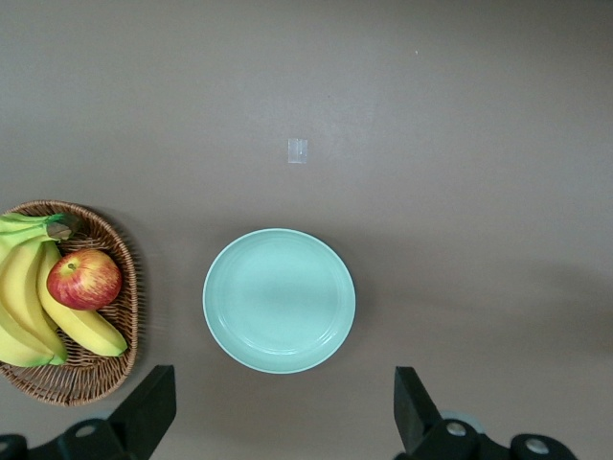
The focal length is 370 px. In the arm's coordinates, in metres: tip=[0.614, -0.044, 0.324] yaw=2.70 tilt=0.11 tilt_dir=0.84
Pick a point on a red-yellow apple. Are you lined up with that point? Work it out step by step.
Red-yellow apple: pixel (84, 280)
Spot straight below the gripper: (309, 236)
Error right in the picture: about -0.262 m
Error up in the picture: about -0.040 m
Picture right, in the arm's axes = (cos(yaw), sin(yaw)) = (cos(2.70), sin(2.70)) = (-0.904, 0.427)
Picture up, in the arm's axes = (-sin(yaw), cos(yaw)) = (-0.427, -0.904)
Move = error right * picture right + error up * picture up = -0.262 * (-0.904, 0.427) + (-0.040) * (-0.427, -0.904) = (0.254, -0.076) m
Target = tip + move = (0.614, -0.044) + (0.254, -0.076) = (0.868, -0.120) m
Distance to move = sqrt(0.254^2 + (-0.076)^2) = 0.265 m
Lined up (within 0.02 m)? 0.265 >= 0.02, so no
